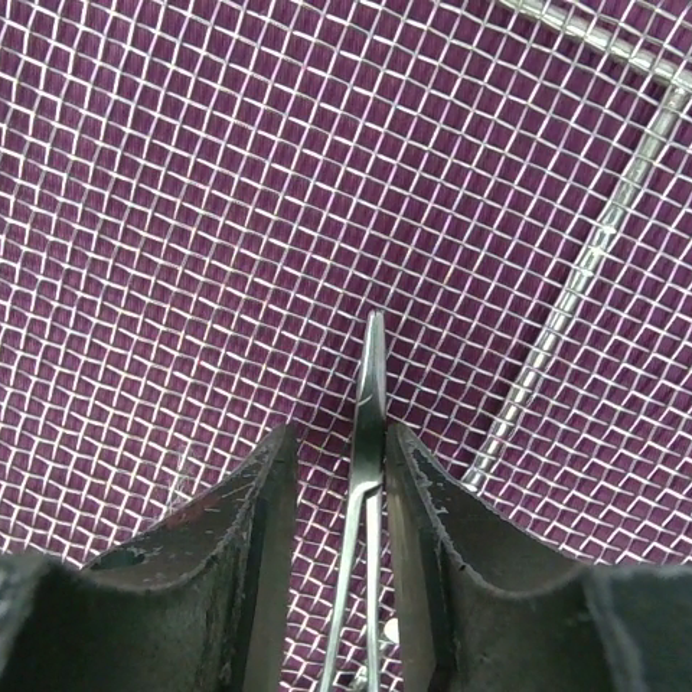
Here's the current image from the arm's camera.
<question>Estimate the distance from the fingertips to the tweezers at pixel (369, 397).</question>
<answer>13 mm</answer>
